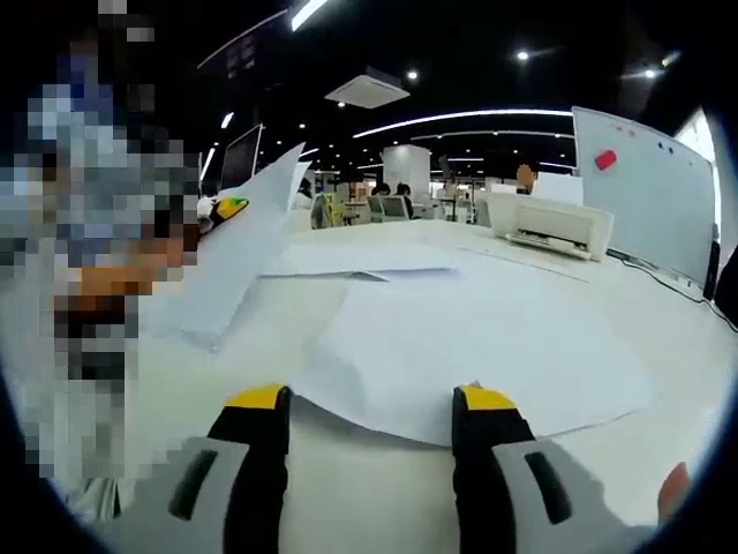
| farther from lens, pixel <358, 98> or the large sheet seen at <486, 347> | Pixel <358, 98>. |
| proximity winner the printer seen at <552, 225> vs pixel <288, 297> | Pixel <288, 297>. |
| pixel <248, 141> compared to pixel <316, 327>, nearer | Pixel <316, 327>. |
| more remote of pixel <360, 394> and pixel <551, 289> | Pixel <551, 289>. |
